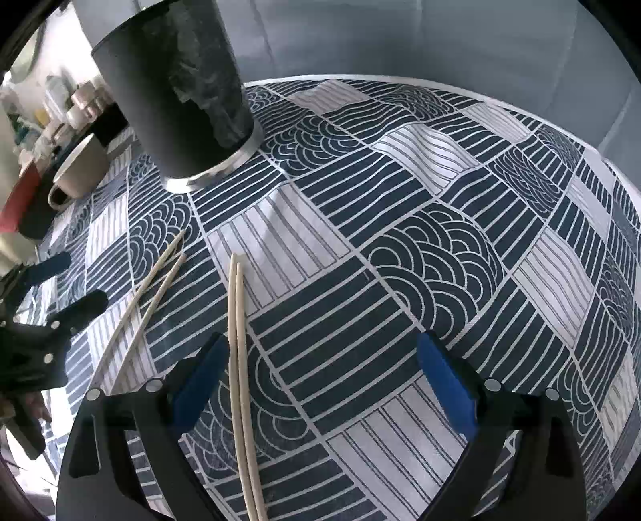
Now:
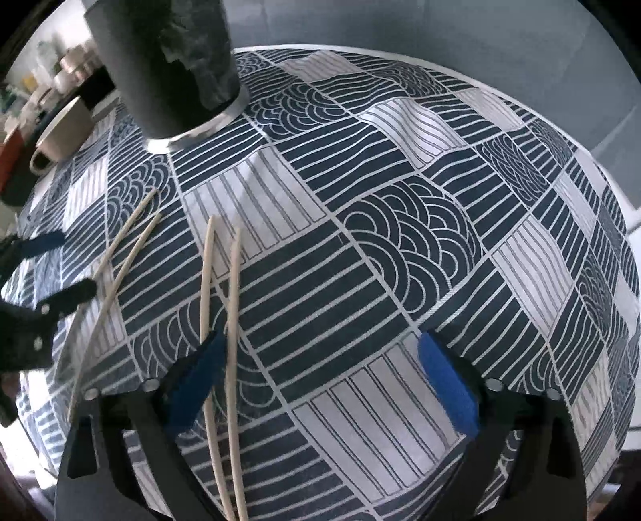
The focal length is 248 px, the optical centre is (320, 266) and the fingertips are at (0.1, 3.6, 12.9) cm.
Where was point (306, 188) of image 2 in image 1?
[329, 224]
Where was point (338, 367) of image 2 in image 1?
[371, 398]
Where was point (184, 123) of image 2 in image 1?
[201, 161]
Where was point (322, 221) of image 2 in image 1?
[347, 257]
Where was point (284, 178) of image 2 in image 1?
[306, 215]
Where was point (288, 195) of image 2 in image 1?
[311, 232]
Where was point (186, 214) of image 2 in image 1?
[211, 254]
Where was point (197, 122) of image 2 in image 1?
[215, 161]
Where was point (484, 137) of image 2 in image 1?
[495, 153]
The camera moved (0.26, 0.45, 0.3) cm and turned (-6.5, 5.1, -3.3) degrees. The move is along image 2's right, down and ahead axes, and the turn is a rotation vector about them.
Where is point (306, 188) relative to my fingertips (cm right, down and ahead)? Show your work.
Match in image 1: (329, 224)
Lens distortion: small
With the camera's turn undone = (329, 224) rotated by (6.5, -5.1, 3.3) degrees = (310, 194)
Parallax in y = 194 - 188 = 6 px, too small to triangulate
Depth ≈ 14.7 cm
Right of the camera ≈ -0.9 cm
Down from the camera ≈ -4.8 cm
From the fingertips = (right, down, depth) - fingertips = (-0.9, -4.8, 14.7) - (0.1, 3.6, 12.9) = (-1.0, -8.4, 1.8) cm
Between the fingers? no
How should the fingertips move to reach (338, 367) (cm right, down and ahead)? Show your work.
Match in image 1: (371, 398)
Lens distortion: too large to triangulate
Depth ≈ 11.1 cm
Right of the camera ≈ 0.9 cm
Down from the camera ≈ 4.8 cm
From the fingertips = (right, down, depth) - fingertips = (0.9, 4.8, 11.1) - (0.1, 3.6, 12.9) = (0.8, 1.2, -1.8) cm
Between the fingers? yes
